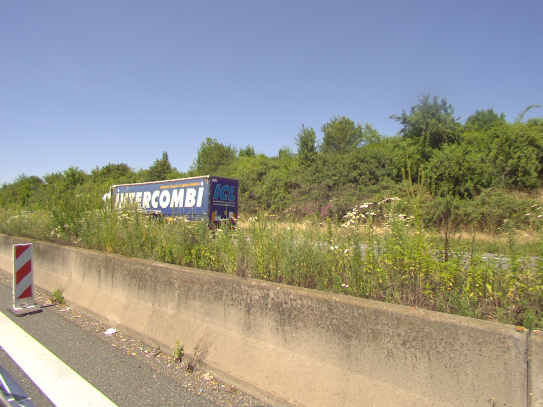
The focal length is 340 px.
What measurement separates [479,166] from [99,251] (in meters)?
24.6

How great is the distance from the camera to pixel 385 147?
1205 inches

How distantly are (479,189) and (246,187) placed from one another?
51.3 feet

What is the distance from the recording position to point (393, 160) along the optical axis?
2736 centimetres

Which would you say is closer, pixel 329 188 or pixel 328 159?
pixel 329 188

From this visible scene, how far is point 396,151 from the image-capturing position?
27500 mm

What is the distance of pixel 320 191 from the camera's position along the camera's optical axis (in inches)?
1163

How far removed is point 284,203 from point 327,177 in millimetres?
4633

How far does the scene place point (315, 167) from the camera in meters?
31.9

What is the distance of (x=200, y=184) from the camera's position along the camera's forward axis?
22190mm

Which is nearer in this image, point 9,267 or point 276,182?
point 9,267

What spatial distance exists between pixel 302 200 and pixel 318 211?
10.2ft

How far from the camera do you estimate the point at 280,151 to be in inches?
1815

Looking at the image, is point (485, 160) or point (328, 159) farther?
point (328, 159)

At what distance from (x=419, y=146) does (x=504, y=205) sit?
24.3 feet

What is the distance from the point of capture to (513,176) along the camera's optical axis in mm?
22652

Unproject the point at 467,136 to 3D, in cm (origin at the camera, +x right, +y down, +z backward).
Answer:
(1392, -466, -2428)

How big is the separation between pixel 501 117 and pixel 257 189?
2419cm

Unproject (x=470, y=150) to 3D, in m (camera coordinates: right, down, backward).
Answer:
(13.68, -3.55, -23.59)

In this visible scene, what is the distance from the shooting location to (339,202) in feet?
88.5

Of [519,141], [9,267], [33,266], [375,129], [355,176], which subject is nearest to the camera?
[33,266]

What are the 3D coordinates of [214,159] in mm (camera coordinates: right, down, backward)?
(-7551, -5677, -44546)

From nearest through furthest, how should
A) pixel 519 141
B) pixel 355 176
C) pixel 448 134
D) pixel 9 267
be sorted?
pixel 9 267, pixel 519 141, pixel 448 134, pixel 355 176
